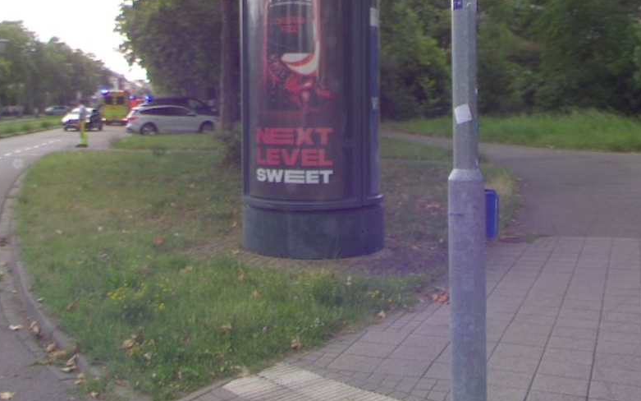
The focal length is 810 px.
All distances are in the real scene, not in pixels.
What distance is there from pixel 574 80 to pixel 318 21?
29.4m

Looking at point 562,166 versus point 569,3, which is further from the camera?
point 569,3

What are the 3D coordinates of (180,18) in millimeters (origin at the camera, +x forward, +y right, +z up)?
(35820, -6411, 7938)

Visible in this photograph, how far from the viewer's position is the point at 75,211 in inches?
418

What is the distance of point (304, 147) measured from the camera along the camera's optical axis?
8.05m

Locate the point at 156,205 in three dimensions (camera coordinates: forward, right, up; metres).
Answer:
(10.97, -2.25, -0.07)

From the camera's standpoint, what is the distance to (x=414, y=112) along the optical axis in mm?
41251

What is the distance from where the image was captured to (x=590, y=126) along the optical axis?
2779 centimetres

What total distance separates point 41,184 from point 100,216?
435 centimetres

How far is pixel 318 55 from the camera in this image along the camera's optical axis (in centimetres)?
794

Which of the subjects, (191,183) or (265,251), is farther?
(191,183)

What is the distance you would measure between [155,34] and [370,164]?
29.0 m

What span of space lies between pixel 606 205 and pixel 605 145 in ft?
38.6

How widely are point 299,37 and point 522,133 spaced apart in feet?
65.9

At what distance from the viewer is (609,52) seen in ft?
109

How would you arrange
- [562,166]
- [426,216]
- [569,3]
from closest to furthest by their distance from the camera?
[426,216] < [562,166] < [569,3]

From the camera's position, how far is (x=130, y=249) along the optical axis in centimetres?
793

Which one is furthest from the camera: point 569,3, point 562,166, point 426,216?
point 569,3

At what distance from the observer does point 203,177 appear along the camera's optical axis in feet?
47.4

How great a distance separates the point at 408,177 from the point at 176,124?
22.6m

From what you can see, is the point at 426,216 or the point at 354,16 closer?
the point at 354,16

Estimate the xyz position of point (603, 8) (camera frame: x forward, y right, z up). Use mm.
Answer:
(34027, 11824, 7748)

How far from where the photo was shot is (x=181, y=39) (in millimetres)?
41154
